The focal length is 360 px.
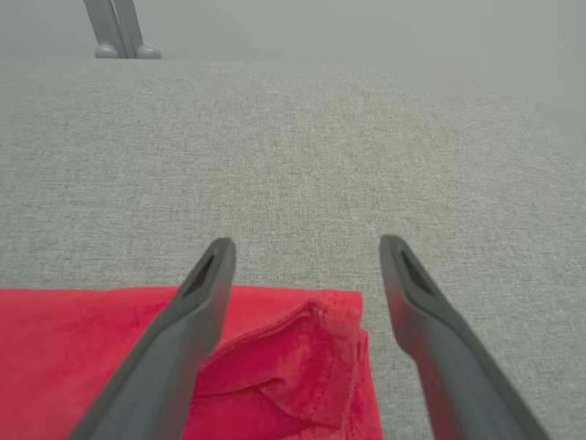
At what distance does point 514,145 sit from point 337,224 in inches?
7.05

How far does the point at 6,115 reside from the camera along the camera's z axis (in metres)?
0.253

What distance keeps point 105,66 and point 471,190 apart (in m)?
0.317

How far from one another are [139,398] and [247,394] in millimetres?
96

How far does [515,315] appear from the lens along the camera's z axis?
0.627 ft

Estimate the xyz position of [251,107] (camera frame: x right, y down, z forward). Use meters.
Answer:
(-0.033, -0.088, 0.285)

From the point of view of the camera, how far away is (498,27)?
1.927ft

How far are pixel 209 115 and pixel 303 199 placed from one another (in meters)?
0.106

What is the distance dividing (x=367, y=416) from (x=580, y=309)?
0.143m

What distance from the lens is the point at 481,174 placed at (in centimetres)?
25.9

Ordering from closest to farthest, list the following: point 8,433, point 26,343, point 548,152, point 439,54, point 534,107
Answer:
point 8,433 < point 26,343 < point 548,152 < point 534,107 < point 439,54

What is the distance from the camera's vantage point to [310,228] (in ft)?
0.693

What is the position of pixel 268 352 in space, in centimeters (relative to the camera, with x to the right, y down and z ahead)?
(-0.9, 4.9, 13.4)

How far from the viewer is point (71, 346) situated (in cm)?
15.3

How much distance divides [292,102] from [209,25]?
1.234ft

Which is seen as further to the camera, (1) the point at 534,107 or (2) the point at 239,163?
(1) the point at 534,107

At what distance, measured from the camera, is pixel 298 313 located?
0.424ft

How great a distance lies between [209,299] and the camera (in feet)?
0.275

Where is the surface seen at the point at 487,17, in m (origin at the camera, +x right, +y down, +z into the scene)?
(0.313, -0.327, 0.574)

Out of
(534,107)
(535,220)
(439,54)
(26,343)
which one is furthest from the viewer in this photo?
(439,54)

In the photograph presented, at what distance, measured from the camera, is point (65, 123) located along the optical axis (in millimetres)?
251

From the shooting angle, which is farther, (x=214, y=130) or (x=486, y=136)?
(x=486, y=136)
